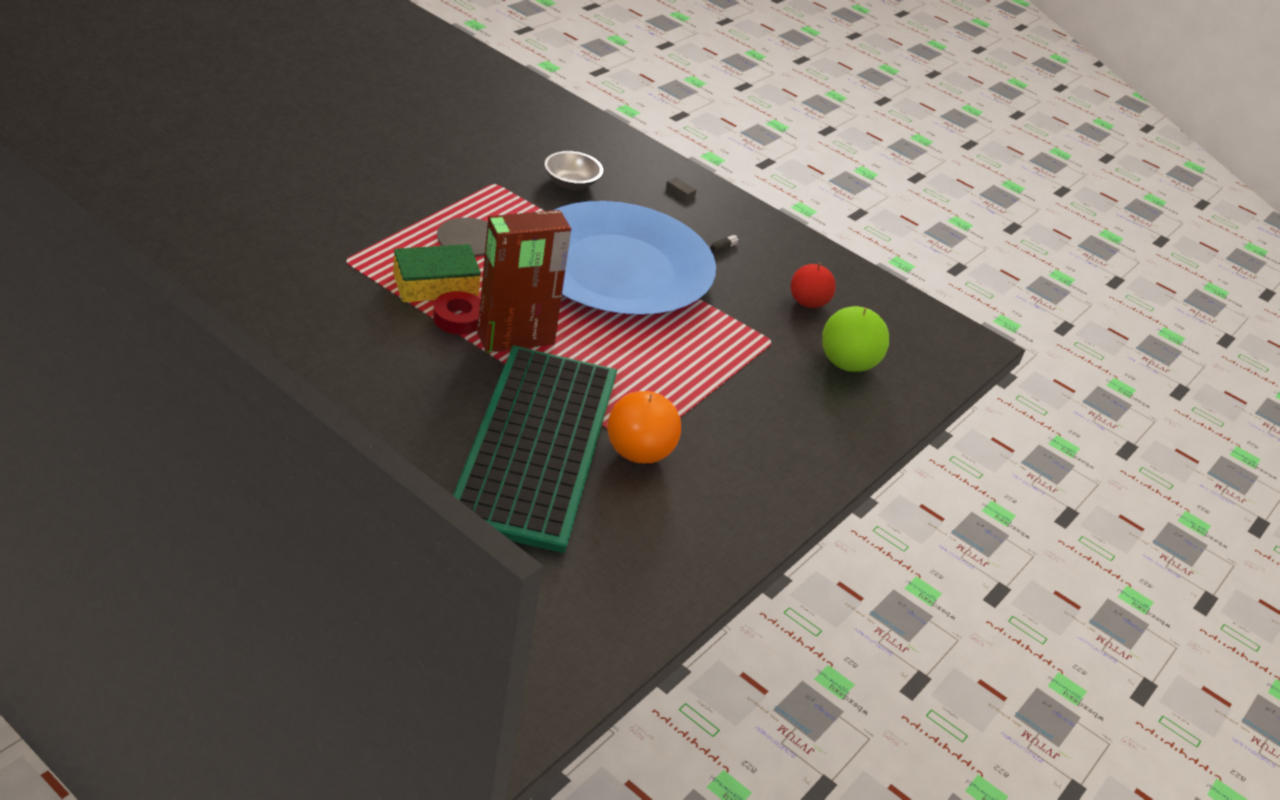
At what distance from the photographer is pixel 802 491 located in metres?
1.50

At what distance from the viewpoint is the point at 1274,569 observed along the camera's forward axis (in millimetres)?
2751

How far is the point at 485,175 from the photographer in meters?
1.90

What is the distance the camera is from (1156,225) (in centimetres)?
377.1

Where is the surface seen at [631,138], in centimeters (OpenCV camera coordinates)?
(-1.3, -40.4, 204.6)

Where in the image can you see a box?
[523, 279]

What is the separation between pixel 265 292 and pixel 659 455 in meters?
0.54

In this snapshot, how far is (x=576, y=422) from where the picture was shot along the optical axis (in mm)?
1510

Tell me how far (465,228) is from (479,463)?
46.7 cm

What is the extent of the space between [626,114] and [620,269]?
2113mm

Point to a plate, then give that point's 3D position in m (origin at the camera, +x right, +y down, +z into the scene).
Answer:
(633, 259), at (-0.009, -0.190, 1.790)

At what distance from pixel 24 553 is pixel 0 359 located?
338 millimetres

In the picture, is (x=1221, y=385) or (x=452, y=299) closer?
(x=452, y=299)

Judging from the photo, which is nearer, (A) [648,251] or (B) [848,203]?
(A) [648,251]

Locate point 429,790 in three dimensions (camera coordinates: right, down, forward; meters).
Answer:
(-0.182, 0.338, 1.148)

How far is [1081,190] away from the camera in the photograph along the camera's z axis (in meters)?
3.86

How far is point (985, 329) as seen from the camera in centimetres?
180.4

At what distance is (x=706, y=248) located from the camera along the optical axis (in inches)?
71.03

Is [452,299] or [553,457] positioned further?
[452,299]
